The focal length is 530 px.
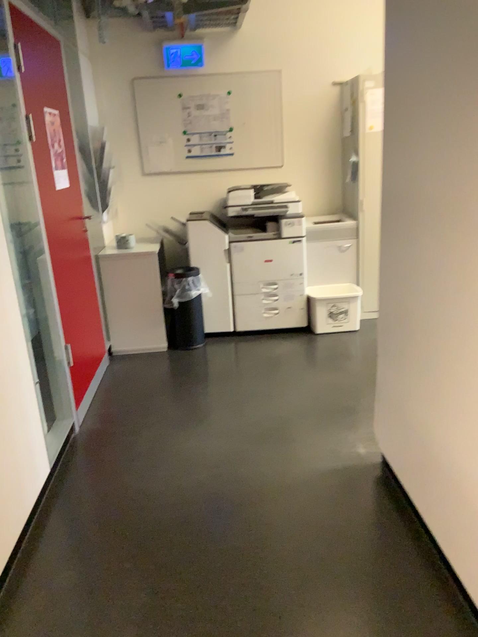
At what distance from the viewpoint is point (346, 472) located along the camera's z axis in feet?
7.75

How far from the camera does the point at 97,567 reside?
75.2 inches

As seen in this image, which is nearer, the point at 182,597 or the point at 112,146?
the point at 182,597

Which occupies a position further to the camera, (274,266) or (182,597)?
(274,266)

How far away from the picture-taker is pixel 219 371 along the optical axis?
3590 millimetres

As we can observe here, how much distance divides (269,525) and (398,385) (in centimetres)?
74

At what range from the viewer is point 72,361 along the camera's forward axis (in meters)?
2.89

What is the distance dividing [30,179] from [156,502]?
1.57m

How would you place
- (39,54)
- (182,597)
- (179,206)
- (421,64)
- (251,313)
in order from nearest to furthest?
(421,64) → (182,597) → (39,54) → (251,313) → (179,206)

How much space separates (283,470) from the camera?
2412mm

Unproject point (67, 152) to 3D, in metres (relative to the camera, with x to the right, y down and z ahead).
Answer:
(-0.97, -0.90, 2.99)

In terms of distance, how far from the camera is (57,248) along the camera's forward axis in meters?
2.86

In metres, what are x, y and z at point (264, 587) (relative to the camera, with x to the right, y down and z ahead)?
(0.09, 0.92, 1.77)

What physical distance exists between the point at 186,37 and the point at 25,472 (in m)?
3.62

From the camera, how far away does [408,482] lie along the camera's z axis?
205 centimetres

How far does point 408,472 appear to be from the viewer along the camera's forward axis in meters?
2.04

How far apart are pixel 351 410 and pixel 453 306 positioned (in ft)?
4.77

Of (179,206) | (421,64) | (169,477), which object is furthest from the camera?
(179,206)

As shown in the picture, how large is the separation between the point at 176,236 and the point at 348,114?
178cm

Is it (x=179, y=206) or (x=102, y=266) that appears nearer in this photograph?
(x=102, y=266)

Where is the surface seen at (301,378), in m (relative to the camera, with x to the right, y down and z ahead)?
(0.40, 0.43, 3.38)

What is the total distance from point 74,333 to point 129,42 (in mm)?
2590

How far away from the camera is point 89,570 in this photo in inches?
74.8
